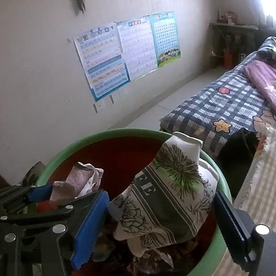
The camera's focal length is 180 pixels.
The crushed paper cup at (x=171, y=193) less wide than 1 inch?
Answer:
no
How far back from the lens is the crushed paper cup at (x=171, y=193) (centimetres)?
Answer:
Approximately 10.5 centimetres.
